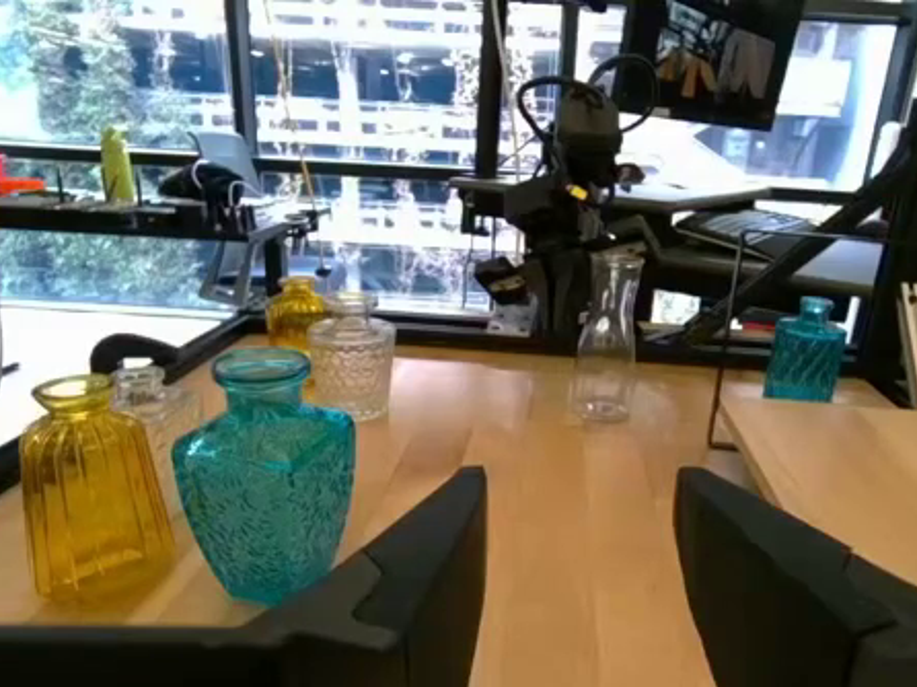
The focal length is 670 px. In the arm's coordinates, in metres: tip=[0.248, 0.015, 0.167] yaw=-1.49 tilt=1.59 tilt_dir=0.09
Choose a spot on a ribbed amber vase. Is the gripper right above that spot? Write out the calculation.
Ribbed amber vase: at (93, 504)
Where the gripper would land: below the picture
Gap right in the picture ≈ -0.214 m
Gap up in the picture ≈ 0.193 m
Picture right, in the arm's axes = (cos(yaw), sin(yaw)) = (cos(-1.49), sin(-1.49)) = (0.081, -0.997)
Picture up, in the arm's axes = (-sin(yaw), cos(yaw)) = (0.997, 0.081)
Move = gap right * picture right + gap up * picture up = -0.214 * (0.081, -0.997) + 0.193 * (0.997, 0.081) = (0.175, 0.229) m
New position = tip + move = (0.248, 0.015) + (0.175, 0.229) = (0.423, 0.244) m
Distance to move = sqrt(0.175^2 + 0.229^2) = 0.288 m
Lined up (within 0.02 m)? 0.288 >= 0.02, so no
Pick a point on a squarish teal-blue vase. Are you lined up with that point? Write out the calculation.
Squarish teal-blue vase: at (262, 463)
Where the gripper would land: below the picture
Gap right in the picture ≈ -0.125 m
Gap up in the picture ≈ 0.186 m
Picture right, in the arm's axes = (cos(yaw), sin(yaw)) = (cos(-1.49), sin(-1.49)) = (0.081, -0.997)
Picture up, in the arm's axes = (-sin(yaw), cos(yaw)) = (0.997, 0.081)
Move = gap right * picture right + gap up * picture up = -0.125 * (0.081, -0.997) + 0.186 * (0.997, 0.081) = (0.175, 0.140) m
New position = tip + move = (0.248, 0.015) + (0.175, 0.140) = (0.423, 0.155) m
Distance to move = sqrt(0.175^2 + 0.140^2) = 0.224 m
Lined up (within 0.02 m)? 0.224 >= 0.02, so no
